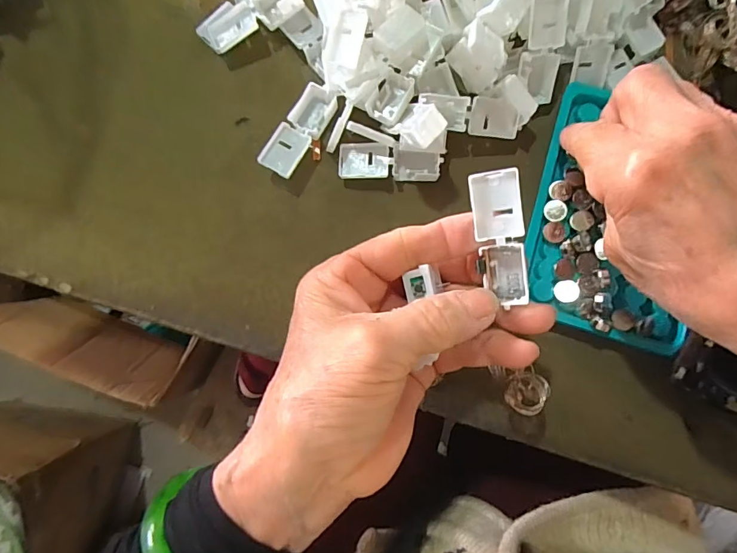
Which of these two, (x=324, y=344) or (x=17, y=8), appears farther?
(x=17, y=8)

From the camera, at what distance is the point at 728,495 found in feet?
0.78

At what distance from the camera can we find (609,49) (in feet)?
0.81

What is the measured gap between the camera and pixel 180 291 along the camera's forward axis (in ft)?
0.82

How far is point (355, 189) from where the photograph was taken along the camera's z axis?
256mm

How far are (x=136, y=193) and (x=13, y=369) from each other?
925 mm

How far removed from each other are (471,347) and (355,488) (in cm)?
7.6

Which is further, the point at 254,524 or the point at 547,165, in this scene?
the point at 547,165

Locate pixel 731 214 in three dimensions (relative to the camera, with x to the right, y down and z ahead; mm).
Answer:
(126, -21, 156)

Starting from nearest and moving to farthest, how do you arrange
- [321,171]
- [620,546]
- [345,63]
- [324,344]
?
[324,344], [345,63], [321,171], [620,546]

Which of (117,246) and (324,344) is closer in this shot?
(324,344)

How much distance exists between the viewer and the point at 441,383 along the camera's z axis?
24.2 centimetres

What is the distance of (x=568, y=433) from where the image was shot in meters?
0.24

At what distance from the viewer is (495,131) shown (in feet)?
0.81

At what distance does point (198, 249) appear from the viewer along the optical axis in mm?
252

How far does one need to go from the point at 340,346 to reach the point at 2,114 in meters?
0.26

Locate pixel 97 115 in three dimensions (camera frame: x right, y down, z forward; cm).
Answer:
(-15.9, -9.4, 26.3)

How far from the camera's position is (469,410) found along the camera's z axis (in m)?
0.24

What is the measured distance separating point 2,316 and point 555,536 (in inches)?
30.87

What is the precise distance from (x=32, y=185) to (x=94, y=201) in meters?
0.04

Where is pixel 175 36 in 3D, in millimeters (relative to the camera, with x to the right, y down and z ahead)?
(-113, -140, 263)

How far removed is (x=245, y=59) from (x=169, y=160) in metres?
0.07

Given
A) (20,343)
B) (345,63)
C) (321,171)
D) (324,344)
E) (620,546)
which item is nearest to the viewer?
(324,344)
